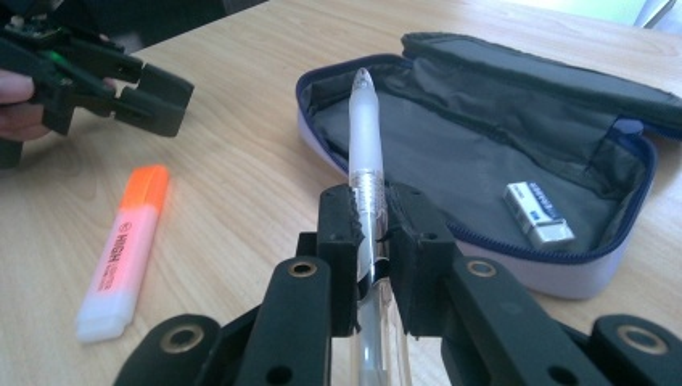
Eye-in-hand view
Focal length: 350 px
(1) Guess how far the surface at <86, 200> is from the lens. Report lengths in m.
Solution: 0.248 metres
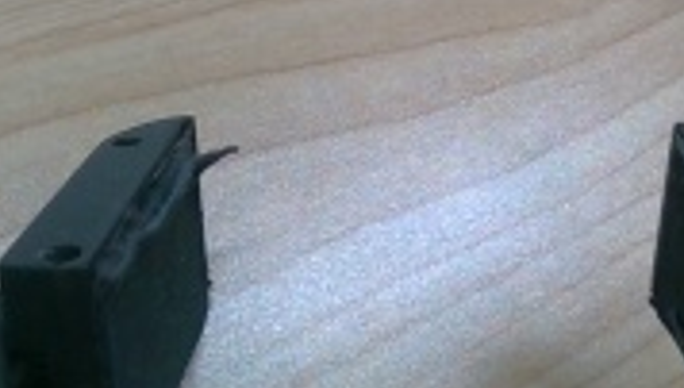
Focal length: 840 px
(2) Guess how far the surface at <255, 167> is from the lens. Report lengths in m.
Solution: 0.118 metres
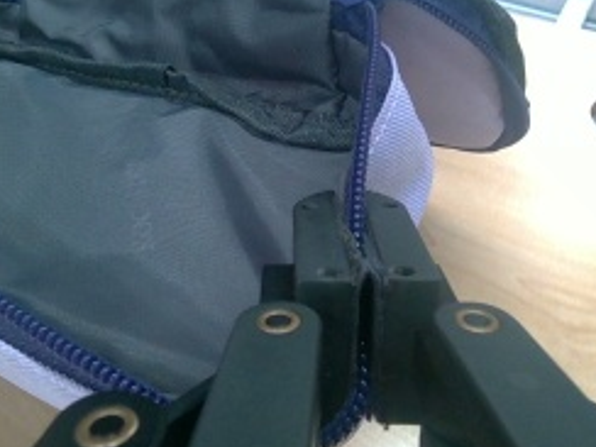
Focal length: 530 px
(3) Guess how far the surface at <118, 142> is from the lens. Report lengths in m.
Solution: 0.142 metres
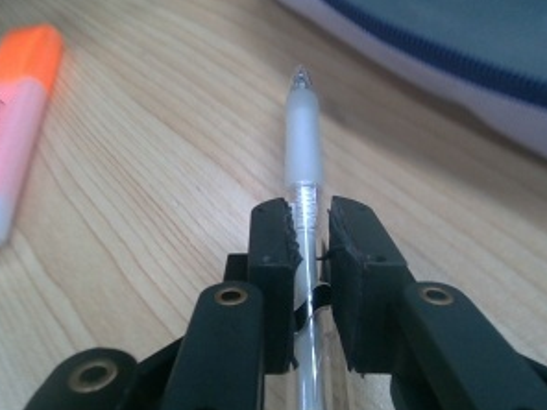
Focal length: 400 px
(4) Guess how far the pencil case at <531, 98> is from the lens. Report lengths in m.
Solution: 0.109 metres
